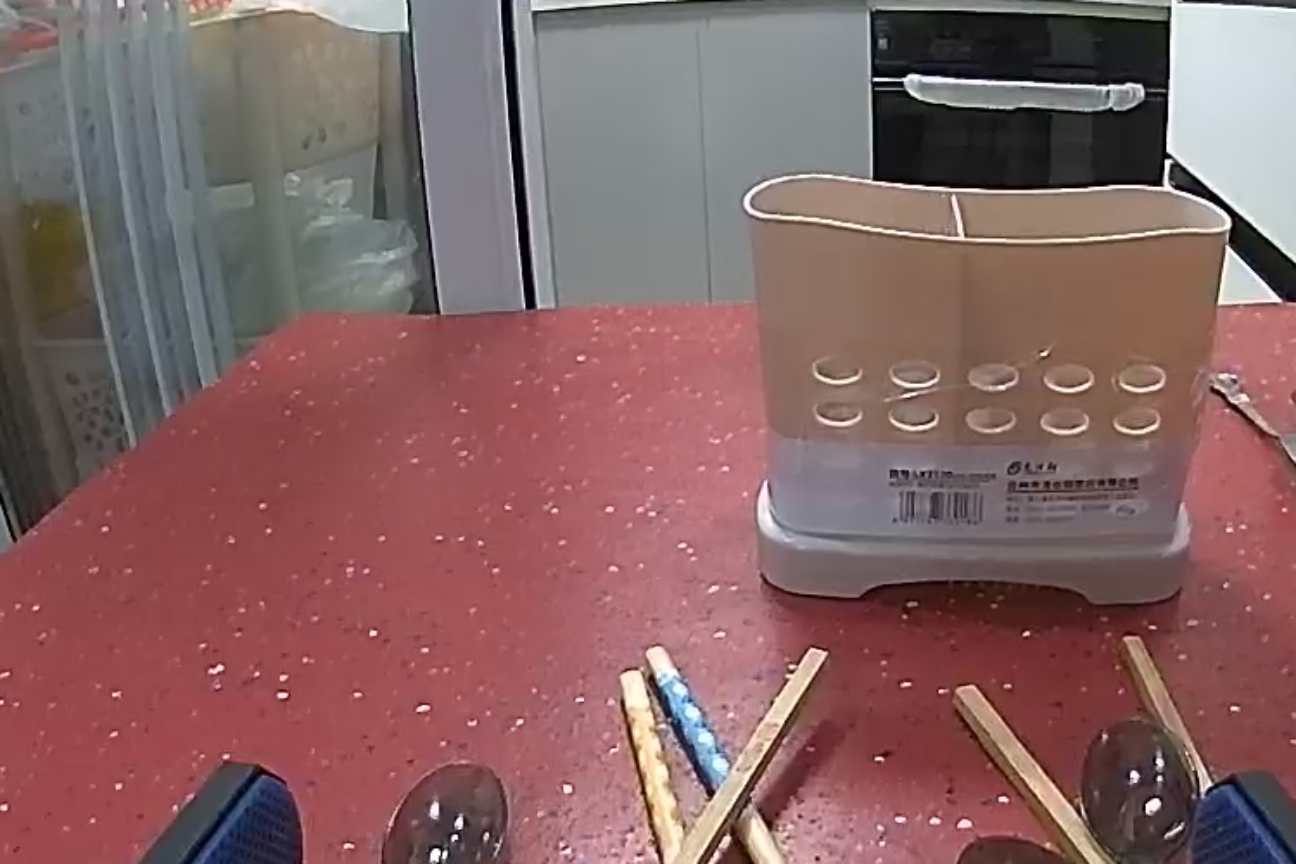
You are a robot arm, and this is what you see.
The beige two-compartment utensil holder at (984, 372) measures 143 millimetres across.
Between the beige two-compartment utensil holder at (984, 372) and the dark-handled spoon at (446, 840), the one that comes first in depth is the dark-handled spoon.
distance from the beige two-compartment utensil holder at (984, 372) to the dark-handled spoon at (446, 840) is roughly 205 millimetres
